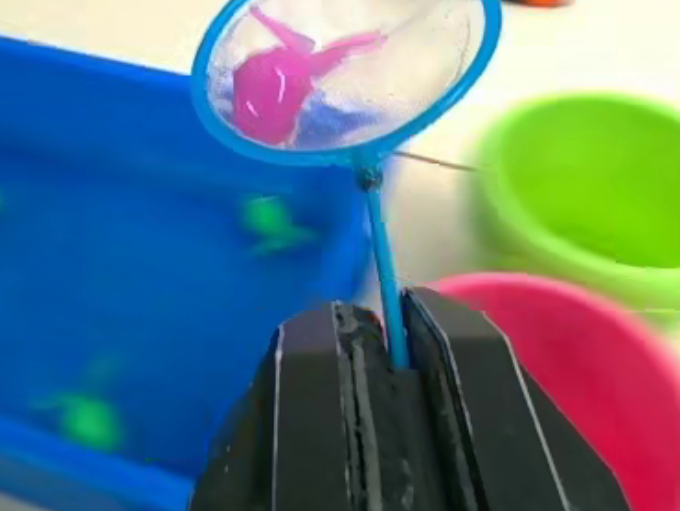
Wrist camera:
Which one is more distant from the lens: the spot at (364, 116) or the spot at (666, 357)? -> The spot at (666, 357)
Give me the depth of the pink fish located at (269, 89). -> 17.6 centimeters
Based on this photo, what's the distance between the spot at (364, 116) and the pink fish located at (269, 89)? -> 2.7 centimeters
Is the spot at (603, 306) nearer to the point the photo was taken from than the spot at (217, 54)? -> Nope
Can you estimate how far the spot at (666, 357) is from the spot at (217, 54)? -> 16.8 centimeters
